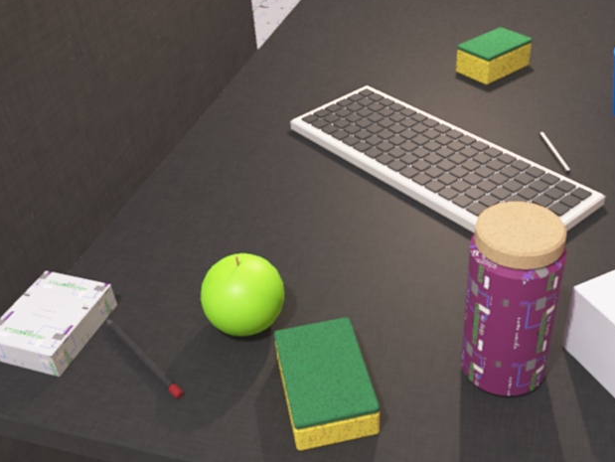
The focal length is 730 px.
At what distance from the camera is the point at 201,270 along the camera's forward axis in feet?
2.34

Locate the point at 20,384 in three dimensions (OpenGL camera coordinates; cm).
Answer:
(-23.8, -12.7, -61.6)

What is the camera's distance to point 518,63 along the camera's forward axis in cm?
99.2

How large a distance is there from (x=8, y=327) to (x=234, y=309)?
0.654 ft

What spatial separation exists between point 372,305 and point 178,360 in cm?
17.6

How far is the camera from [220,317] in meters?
0.61

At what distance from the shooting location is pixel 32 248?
989 millimetres

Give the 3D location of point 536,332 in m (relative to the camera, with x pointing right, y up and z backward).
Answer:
(0.164, -0.073, -0.520)

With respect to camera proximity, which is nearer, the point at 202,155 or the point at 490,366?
the point at 490,366

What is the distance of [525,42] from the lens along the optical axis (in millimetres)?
981

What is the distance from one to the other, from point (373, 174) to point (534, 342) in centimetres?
33.8

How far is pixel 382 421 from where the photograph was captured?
0.56 metres

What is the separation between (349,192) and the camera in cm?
80.0

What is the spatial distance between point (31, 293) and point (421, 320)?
0.35 metres

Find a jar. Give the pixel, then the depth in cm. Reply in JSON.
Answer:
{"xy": [512, 296], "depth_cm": 49.7}

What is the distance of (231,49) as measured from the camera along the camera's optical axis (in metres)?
1.51

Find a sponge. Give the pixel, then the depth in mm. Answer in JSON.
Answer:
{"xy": [493, 55], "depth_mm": 954}
